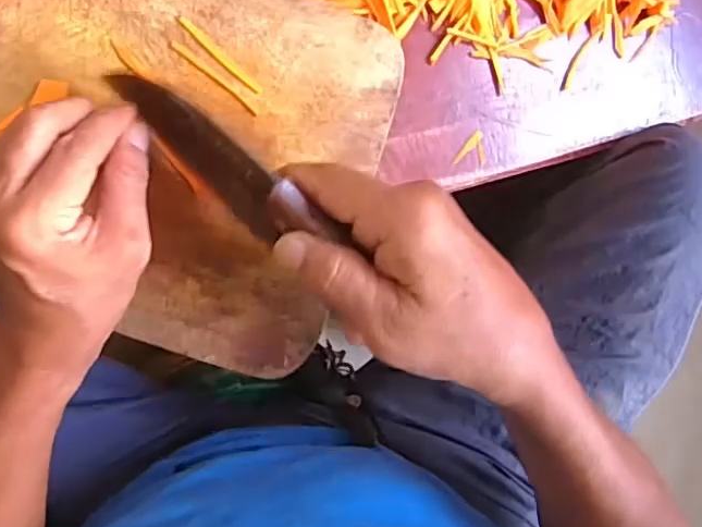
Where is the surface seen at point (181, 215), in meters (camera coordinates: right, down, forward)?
(-0.100, -0.028, 0.383)

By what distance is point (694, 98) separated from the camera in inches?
21.61

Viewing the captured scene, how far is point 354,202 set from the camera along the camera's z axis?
294mm

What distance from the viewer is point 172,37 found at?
0.371 meters

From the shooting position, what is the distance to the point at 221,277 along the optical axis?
1.290 feet

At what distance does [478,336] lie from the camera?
0.289m

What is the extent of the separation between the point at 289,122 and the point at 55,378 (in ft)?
0.663

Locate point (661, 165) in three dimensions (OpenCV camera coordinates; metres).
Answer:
(0.244, -0.065, 0.472)

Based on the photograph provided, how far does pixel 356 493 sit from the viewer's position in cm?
35.3

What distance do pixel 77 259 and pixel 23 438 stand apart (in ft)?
0.369

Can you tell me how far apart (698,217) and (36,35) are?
0.481 metres

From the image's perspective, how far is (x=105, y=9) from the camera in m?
0.357

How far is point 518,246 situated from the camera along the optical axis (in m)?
0.513

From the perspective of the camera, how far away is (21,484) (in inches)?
12.52

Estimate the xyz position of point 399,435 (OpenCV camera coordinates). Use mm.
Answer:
(38, 121, 464)
